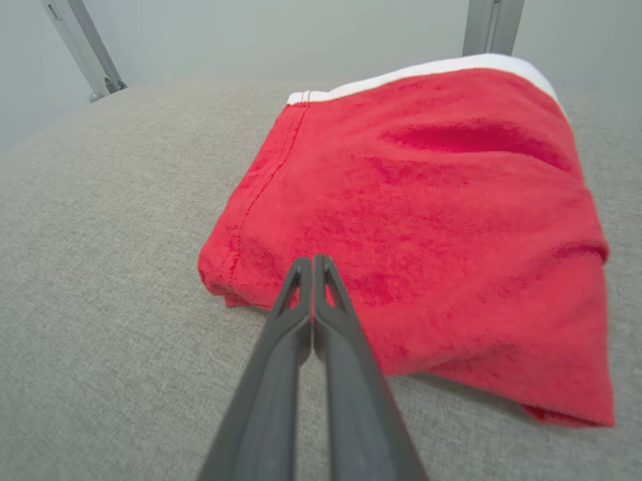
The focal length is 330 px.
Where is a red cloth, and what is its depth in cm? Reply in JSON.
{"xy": [414, 176], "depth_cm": 13.7}
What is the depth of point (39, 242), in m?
0.24
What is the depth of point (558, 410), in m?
0.10
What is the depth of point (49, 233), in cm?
24.5
